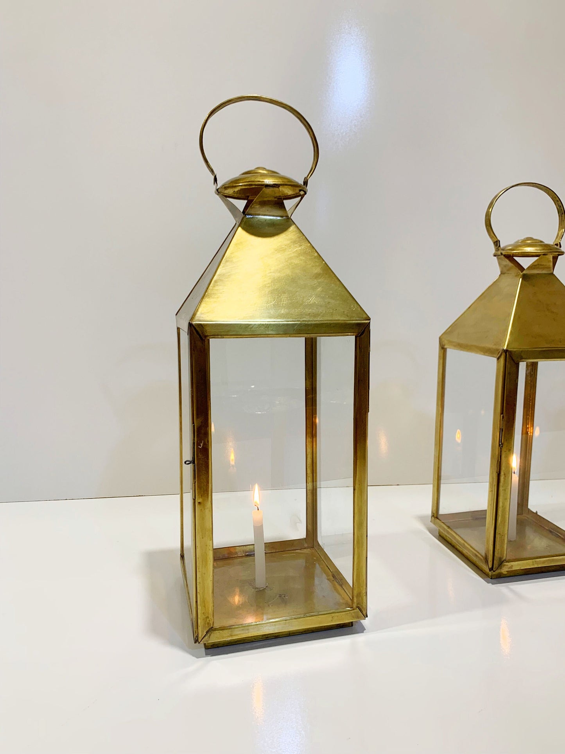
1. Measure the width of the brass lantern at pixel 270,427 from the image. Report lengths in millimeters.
Somewhere near 185mm.
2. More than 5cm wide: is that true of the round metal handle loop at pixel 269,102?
yes
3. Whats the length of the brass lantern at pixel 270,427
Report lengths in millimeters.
About 536mm.
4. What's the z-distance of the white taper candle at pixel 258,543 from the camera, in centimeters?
71.5cm or so.
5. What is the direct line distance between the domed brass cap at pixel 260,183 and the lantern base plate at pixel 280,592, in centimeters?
The distance is about 42.0cm.
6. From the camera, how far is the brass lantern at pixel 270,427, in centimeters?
The brass lantern at pixel 270,427 sits about 70.6cm away.
